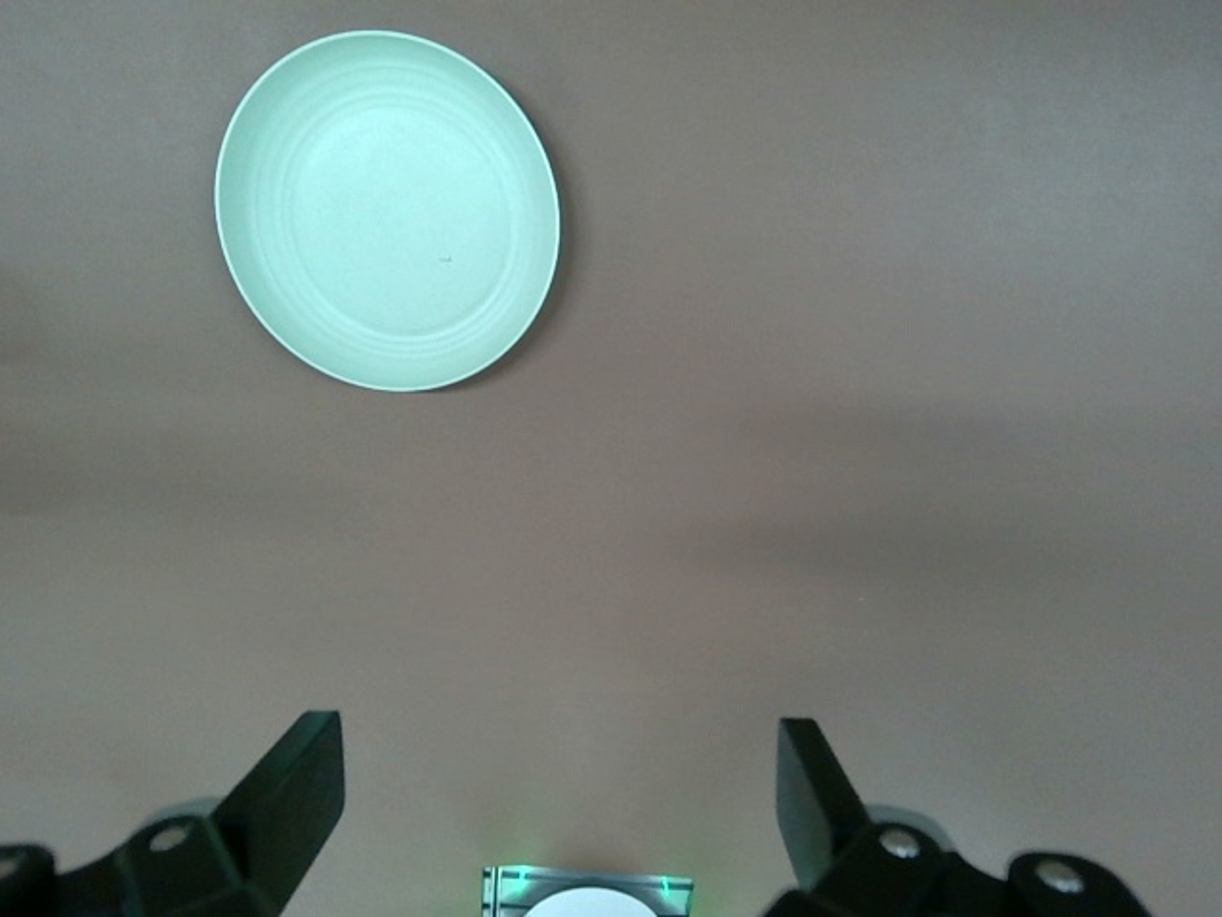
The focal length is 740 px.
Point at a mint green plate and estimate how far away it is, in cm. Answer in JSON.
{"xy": [388, 205], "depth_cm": 50.2}
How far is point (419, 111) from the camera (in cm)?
48.2
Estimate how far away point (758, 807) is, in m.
0.655
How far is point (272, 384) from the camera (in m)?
0.544
